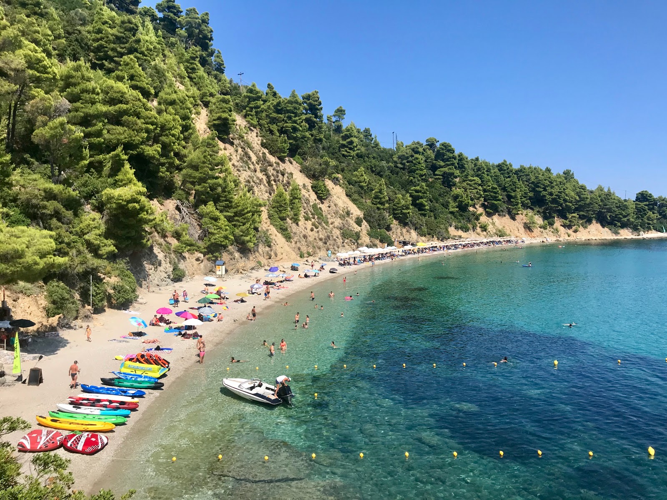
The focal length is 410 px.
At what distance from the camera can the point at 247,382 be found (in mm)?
23656

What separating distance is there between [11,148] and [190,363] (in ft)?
71.2

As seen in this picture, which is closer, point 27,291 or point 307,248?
point 27,291

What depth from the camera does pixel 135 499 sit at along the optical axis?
1495 centimetres

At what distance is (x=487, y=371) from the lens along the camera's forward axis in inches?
1091

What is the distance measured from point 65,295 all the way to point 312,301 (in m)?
26.2

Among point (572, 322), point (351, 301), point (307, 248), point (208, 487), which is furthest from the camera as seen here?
point (307, 248)

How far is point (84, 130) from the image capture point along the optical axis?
115 ft

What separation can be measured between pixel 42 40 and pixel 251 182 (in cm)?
3972

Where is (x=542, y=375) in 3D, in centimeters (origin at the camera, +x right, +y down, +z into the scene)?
(1389, 831, 2728)

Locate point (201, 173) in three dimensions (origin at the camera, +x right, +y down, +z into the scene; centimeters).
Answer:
(-1690, -980, 5269)

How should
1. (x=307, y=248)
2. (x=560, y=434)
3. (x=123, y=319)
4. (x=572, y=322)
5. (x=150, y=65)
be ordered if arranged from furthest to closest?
(x=307, y=248) > (x=150, y=65) > (x=572, y=322) > (x=123, y=319) > (x=560, y=434)

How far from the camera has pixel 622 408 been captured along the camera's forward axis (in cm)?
2261

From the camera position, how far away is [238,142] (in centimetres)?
7531

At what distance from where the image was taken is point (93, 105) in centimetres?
3475

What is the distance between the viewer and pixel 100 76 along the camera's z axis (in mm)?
47375

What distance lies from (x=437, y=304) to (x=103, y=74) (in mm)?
50595

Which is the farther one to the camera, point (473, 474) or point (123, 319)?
point (123, 319)

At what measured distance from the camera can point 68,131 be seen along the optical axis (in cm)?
3002

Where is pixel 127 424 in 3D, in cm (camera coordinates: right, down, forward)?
(-983, 834, 1966)

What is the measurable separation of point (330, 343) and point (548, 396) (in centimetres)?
1629

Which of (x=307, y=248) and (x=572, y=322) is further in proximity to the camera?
(x=307, y=248)

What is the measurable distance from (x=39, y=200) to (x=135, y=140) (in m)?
16.2
